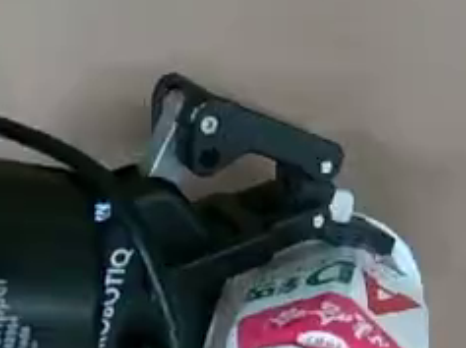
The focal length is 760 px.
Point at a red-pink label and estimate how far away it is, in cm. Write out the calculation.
Pixel: (327, 323)
Edges: (248, 314), (399, 347)
Size in pixels = √((399 - 248)² + (347 - 314)²) = 155 px
Actual size ≈ 4.1 cm
Distance from the camera = focal length × actual size / size in pixels = 760 × 4.1 / 155 = 20.1 cm
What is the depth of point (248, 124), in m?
0.221
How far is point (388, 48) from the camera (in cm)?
32.3
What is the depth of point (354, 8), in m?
0.321
